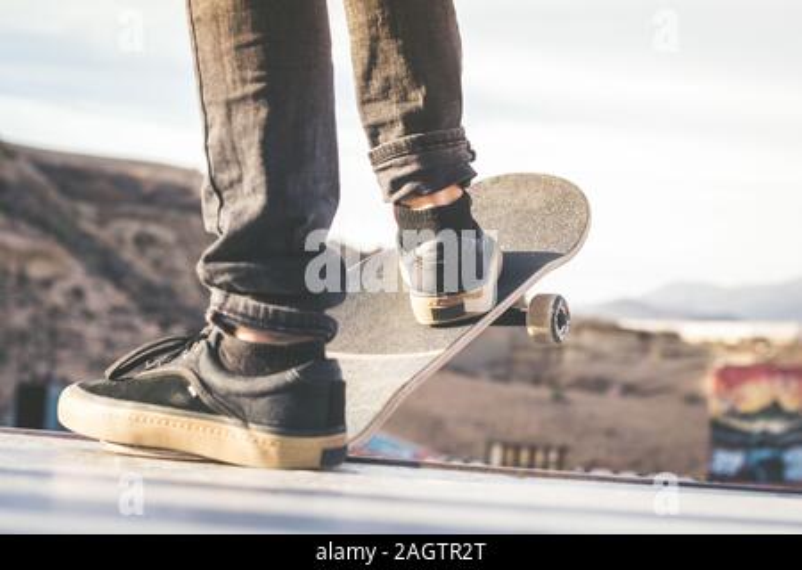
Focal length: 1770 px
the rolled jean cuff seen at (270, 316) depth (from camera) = 1.7 metres
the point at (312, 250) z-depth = 1.7 metres
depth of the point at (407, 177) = 1.8 metres
